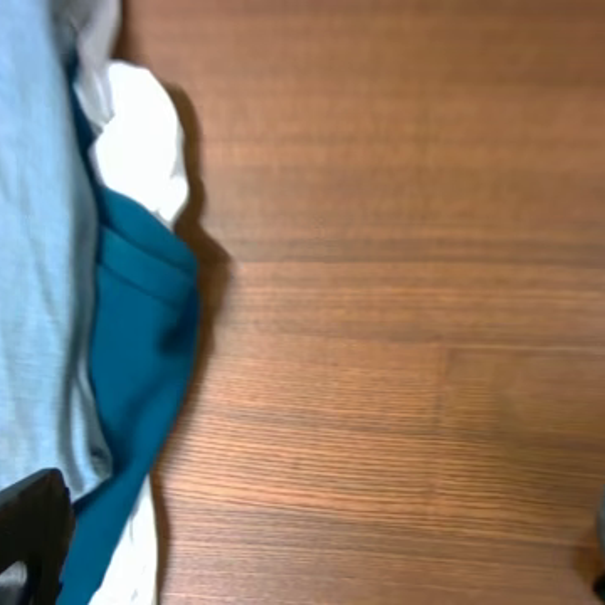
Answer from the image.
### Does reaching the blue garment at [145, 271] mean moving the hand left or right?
left

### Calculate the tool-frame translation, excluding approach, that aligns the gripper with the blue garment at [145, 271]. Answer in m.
0.10 left, 0.03 down

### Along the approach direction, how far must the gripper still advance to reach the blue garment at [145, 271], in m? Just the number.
0.18

